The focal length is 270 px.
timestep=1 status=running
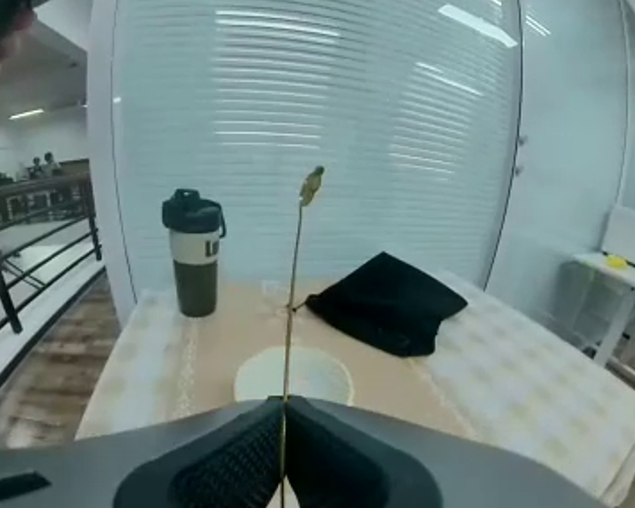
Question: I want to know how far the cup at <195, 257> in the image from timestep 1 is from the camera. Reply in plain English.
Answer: Roughly 38.3 centimeters from the viewpoint.

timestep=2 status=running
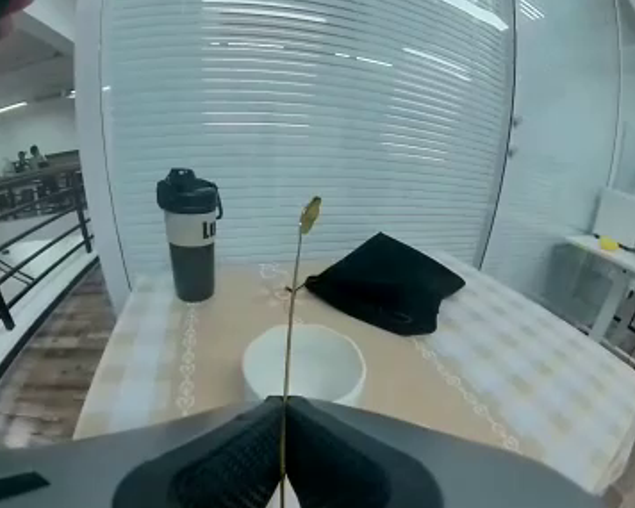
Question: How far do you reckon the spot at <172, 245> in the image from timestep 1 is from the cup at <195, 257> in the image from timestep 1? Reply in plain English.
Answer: They're about 4.2 centimeters apart.

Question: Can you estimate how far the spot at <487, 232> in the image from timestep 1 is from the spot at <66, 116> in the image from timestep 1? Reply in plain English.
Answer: Best guess: 639.6 centimeters.

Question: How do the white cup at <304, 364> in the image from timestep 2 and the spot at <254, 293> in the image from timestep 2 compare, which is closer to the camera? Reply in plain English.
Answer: That's the white cup at <304, 364> in the image from timestep 2.

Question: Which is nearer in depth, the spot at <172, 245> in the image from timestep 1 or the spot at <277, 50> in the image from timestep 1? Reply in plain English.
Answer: The spot at <172, 245> in the image from timestep 1 sits closer.

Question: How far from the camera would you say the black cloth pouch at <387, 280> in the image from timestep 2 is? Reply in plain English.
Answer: Approximately 47.3 centimeters.

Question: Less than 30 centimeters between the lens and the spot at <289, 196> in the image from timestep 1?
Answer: nope

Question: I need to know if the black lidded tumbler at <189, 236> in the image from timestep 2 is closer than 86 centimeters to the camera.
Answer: yep

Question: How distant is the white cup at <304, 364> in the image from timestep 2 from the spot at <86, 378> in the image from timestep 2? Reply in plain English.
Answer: Estimated: 144.1 centimeters.

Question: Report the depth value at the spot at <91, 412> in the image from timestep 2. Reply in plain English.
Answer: Estimated at 19.6 centimeters.

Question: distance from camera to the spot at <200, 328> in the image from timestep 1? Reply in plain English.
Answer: Approximately 39.4 centimeters.

